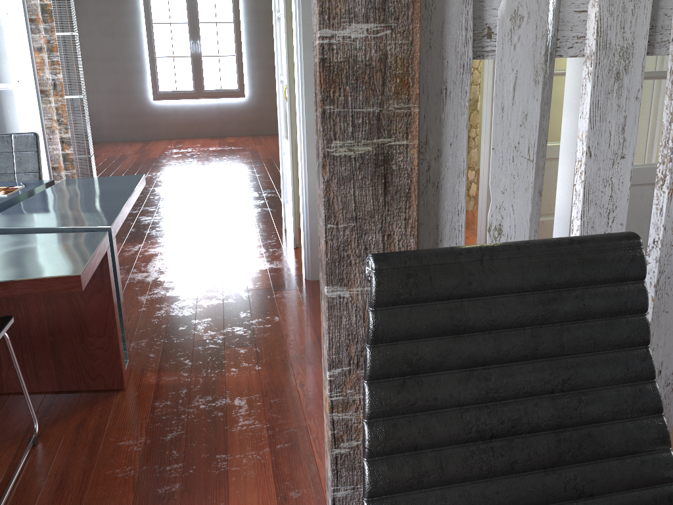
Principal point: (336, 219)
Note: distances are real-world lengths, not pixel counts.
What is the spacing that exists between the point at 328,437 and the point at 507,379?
19.5 inches

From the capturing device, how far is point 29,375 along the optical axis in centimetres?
235

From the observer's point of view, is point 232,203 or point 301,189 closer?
point 301,189

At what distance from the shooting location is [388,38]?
0.99 metres

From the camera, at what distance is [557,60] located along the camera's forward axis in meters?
5.69

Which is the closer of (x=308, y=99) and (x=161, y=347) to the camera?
(x=161, y=347)

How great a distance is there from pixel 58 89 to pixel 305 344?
8.16ft

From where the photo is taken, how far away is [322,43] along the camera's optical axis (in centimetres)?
97

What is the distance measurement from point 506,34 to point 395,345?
0.63m

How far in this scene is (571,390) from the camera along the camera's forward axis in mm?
857

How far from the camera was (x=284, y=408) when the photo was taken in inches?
87.8

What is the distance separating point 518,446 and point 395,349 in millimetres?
230

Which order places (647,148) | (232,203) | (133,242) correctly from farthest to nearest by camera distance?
(232,203) → (133,242) → (647,148)

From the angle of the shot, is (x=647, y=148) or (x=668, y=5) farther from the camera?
(x=647, y=148)

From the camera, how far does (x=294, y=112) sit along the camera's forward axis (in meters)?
4.41

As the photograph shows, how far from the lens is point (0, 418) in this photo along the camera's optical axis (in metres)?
2.21

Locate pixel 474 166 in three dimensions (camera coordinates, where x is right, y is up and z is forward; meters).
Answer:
(1.17, 0.45, 4.93)

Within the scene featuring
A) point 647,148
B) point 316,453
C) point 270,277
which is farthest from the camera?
point 647,148

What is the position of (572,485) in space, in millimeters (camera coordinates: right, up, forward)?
(340, -382, 836)

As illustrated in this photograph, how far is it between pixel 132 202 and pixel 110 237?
59 centimetres

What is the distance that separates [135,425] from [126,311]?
1103 millimetres

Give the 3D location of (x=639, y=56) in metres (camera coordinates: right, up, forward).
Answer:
(0.59, 0.32, 1.14)

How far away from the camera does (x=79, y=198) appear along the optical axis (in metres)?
2.83
